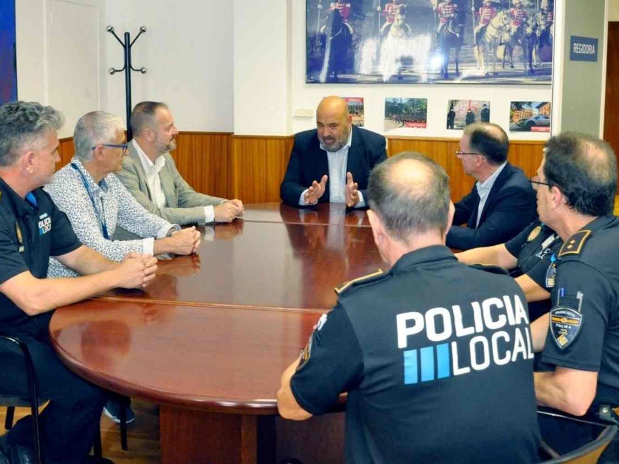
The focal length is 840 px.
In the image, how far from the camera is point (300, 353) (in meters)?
2.18

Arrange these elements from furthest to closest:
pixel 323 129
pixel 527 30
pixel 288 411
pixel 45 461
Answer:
pixel 527 30 > pixel 323 129 > pixel 45 461 > pixel 288 411

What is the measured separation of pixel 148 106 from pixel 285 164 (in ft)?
8.68

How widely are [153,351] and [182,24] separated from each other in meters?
5.31

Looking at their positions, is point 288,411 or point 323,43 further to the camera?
point 323,43

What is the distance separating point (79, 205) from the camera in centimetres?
322

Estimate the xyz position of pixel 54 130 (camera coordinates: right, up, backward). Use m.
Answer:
(-0.86, 0.35, -2.86)

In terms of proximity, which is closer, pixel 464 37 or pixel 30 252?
pixel 30 252

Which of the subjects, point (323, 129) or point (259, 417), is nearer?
point (259, 417)

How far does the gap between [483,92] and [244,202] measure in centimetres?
209

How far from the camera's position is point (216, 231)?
4.01m

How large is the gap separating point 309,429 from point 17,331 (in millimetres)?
1029

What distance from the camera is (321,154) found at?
504cm

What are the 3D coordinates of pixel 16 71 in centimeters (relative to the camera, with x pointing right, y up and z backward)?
(-186, 102, -535)

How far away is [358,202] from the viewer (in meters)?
4.60

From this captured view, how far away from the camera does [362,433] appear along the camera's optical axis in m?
1.72

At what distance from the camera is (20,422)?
9.20 feet

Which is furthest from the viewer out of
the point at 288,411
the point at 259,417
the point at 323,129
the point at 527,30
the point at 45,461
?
the point at 527,30

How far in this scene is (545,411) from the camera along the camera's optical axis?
6.83 ft

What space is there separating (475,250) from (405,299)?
1.87m

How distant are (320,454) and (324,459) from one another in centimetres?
2

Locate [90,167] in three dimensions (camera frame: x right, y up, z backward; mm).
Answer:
(-866, 254, -3330)

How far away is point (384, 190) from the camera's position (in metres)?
1.74
